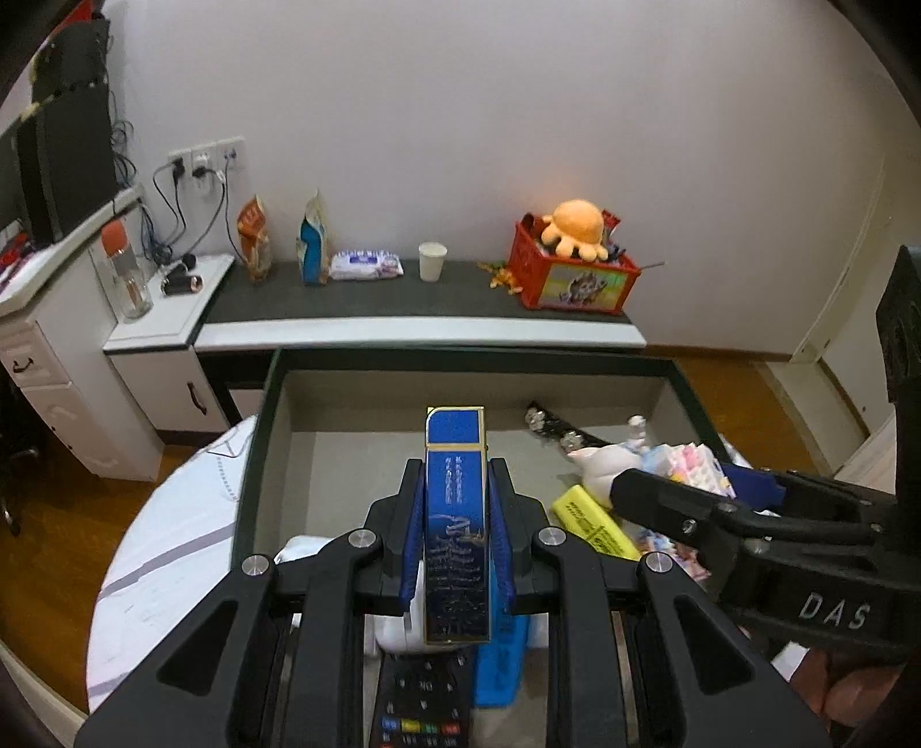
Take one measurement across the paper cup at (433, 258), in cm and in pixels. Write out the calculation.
Physical span ~ 10.8 cm
Opposite edges: (433, 242), (433, 282)
Apparent span = 282 - 242 = 40 px
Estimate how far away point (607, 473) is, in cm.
18.2
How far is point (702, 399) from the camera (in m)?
1.390
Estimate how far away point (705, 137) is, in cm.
75.1
